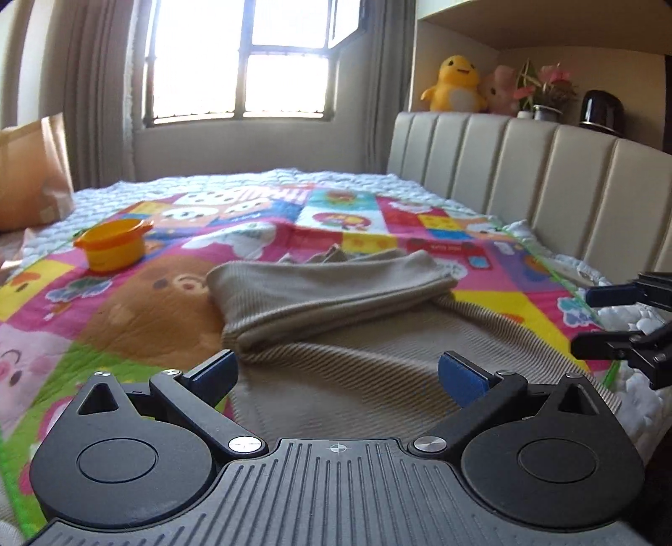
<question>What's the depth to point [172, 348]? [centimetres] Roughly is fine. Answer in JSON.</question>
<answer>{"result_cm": 29}</answer>
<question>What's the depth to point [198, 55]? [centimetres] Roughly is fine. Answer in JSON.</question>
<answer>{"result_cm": 181}</answer>
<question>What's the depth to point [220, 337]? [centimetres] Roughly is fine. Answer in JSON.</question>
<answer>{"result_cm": 31}</answer>
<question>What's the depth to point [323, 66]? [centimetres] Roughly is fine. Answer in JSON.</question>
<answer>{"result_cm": 217}</answer>
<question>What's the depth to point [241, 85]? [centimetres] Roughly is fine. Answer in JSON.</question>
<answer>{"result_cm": 201}</answer>
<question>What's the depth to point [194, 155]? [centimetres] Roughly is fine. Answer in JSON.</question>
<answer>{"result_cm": 201}</answer>
